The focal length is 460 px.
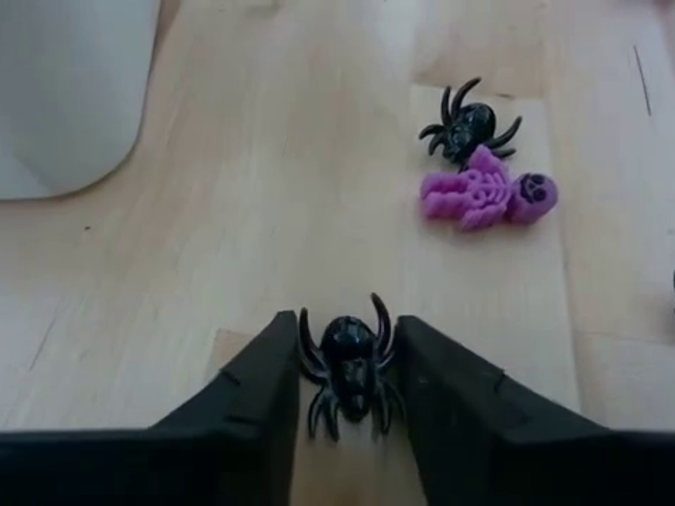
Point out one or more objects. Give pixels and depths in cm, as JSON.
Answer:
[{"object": "black spider", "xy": [345, 350], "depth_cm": 10.5}]

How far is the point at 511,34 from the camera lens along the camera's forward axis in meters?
0.165

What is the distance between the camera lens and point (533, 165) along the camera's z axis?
0.139 metres

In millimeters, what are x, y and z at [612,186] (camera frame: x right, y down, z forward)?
(80, -19, 137)

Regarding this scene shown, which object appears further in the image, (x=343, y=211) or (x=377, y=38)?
(x=377, y=38)

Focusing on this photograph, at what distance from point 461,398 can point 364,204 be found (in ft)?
0.228

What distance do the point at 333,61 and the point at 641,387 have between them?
12.8 centimetres

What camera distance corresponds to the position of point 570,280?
0.122 m

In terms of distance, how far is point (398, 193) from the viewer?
13.1 centimetres

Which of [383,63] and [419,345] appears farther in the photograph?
[383,63]

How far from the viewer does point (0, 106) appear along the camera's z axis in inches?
3.59

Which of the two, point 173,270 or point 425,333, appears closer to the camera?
point 425,333

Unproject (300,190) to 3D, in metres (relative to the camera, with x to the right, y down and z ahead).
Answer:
(-0.011, -0.018, 0.130)

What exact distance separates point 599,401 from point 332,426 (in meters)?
0.063

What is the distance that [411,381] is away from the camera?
0.093m

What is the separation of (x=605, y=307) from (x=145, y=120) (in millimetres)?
141

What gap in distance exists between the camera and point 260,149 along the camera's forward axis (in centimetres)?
13.5

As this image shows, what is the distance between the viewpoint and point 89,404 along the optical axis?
100 millimetres
